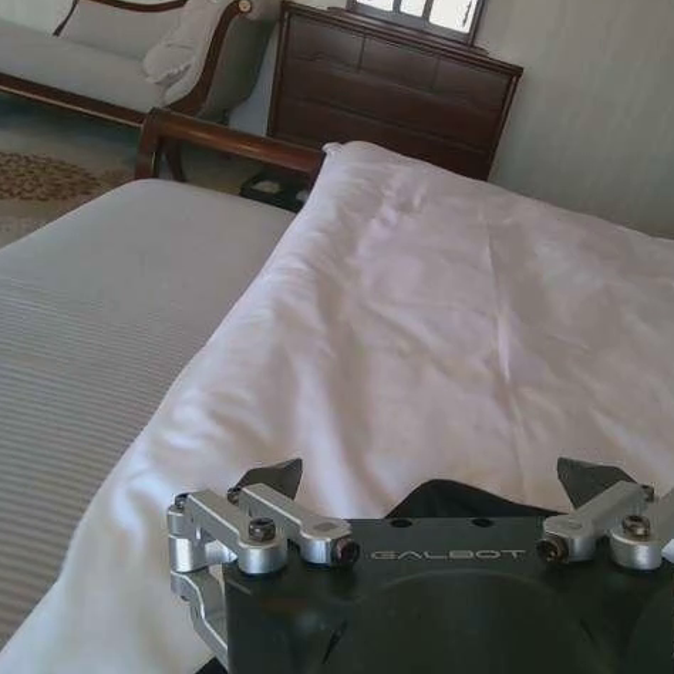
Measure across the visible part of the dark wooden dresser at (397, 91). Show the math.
Physical size ≈ 113.9 cm
Endpoints: (276, 68), (507, 113)
Size in the image = √((507 - 276)² + (113 - 68)²) = 235 px
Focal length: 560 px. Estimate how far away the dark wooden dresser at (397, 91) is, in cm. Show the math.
Depth = focal length · physical size / size in the image = 560 · 113.9 / 235 = 271.4 cm
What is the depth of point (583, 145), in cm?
323.7
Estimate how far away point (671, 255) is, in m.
1.345
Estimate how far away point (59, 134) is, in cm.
284.2
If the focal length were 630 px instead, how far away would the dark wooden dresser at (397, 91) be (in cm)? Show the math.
Depth = focal length · physical size / size in the image = 630 · 113.9 / 235 = 305.3 cm
